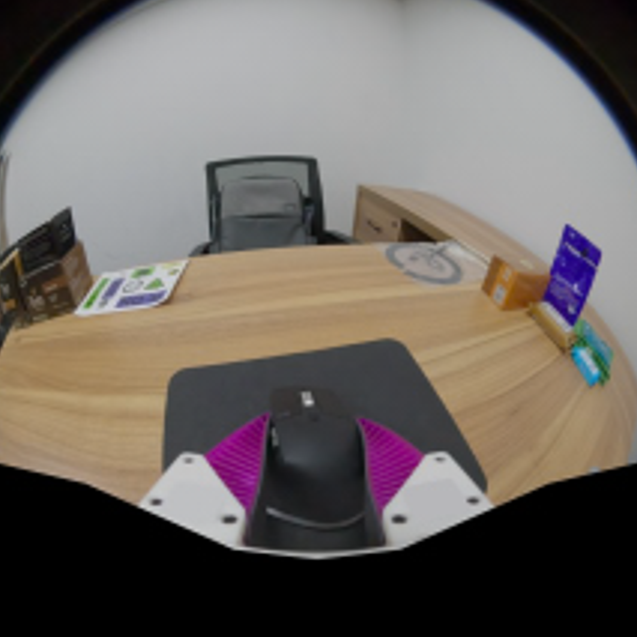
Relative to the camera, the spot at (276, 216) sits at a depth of 31.2 inches.
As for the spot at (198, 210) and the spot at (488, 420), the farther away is the spot at (198, 210).
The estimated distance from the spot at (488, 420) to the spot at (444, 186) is 54.1 inches.
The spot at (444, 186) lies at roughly 46.4 inches from the camera.
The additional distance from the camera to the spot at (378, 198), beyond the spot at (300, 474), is 35.1 inches.
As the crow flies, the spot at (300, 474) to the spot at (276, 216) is 31.2 inches.
